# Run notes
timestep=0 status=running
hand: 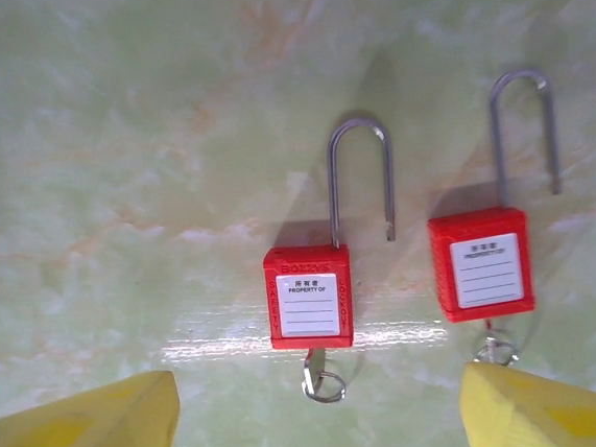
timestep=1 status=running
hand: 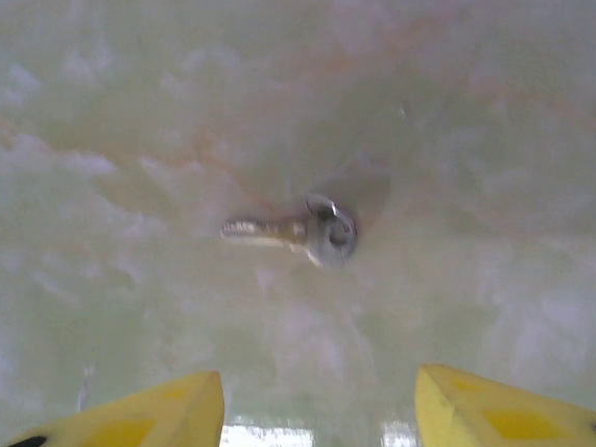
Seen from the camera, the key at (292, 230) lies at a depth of 0.131 metres.
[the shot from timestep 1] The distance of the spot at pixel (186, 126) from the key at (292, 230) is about 0.047 metres.
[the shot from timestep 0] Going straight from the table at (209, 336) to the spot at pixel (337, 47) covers 0.157 metres.
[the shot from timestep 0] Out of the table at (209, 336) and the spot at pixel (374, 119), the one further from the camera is the table at (209, 336).
